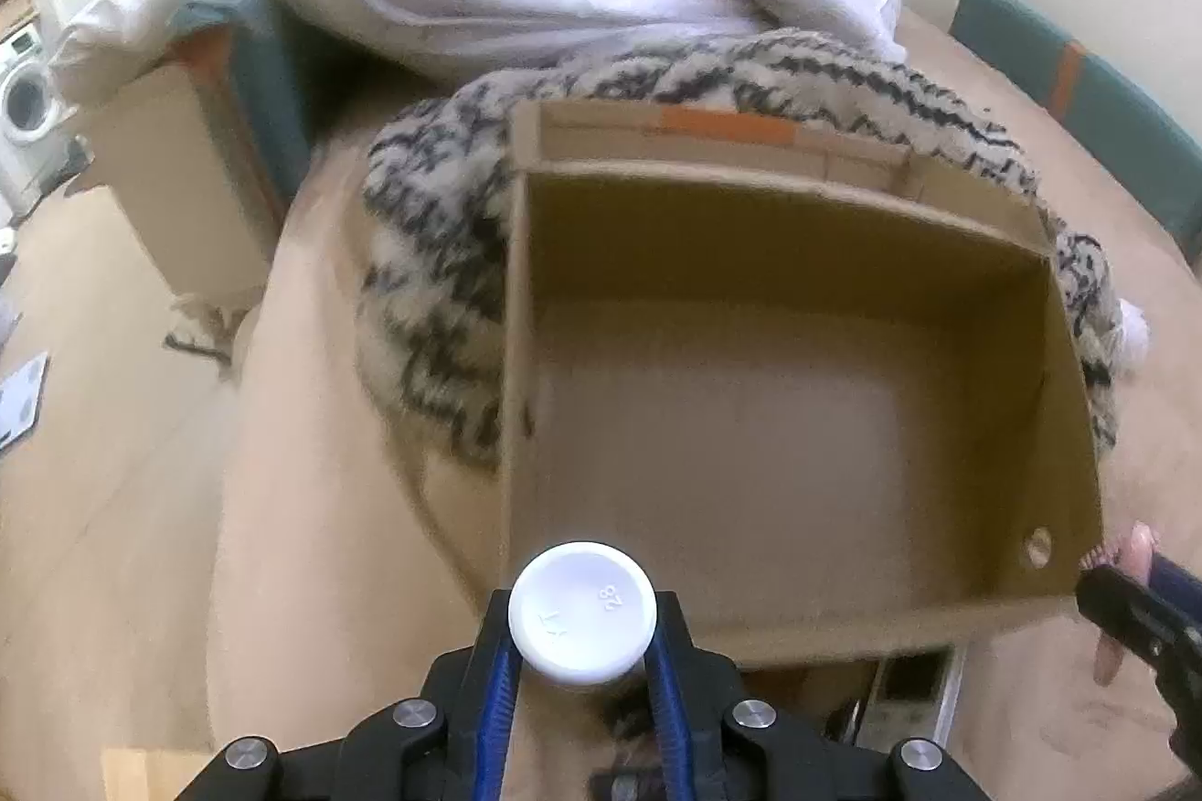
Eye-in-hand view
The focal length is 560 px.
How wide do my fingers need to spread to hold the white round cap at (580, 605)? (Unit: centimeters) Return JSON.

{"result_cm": 2.7}

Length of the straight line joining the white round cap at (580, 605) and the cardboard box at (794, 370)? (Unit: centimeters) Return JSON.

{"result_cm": 25.0}

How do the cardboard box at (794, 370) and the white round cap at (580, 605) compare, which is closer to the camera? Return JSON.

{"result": "white round cap"}

